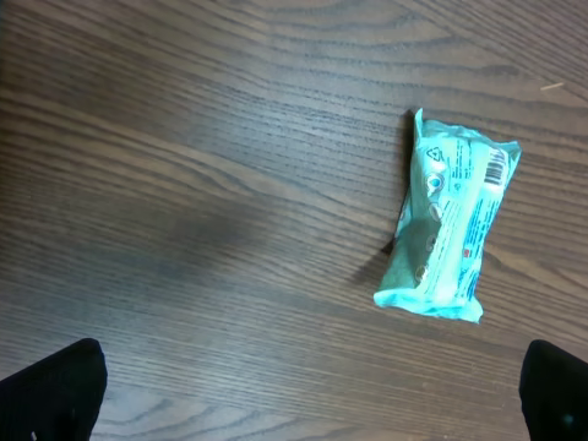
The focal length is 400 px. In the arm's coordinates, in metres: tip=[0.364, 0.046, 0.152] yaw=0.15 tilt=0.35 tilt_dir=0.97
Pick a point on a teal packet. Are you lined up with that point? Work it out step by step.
Teal packet: pixel (464, 164)
Spot straight below the gripper: (243, 225)
Offset right in the picture: about 0.131 m
Offset up in the picture: about 0.039 m
Picture right, in the arm's axes = (cos(yaw), sin(yaw)) = (cos(0.15), sin(0.15)) = (0.989, 0.149)
Picture up, in the arm's axes = (-sin(yaw), cos(yaw)) = (-0.149, 0.989)
Move = offset right * picture right + offset up * picture up = 0.131 * (0.989, 0.149) + 0.039 * (-0.149, 0.989) = (0.124, 0.058) m
Goal = tip + move = (0.364, 0.046) + (0.124, 0.058) = (0.488, 0.104) m
Distance to move = sqrt(0.124^2 + 0.058^2) = 0.137 m
Lined up (within 0.02 m)? 0.137 >= 0.02, so no
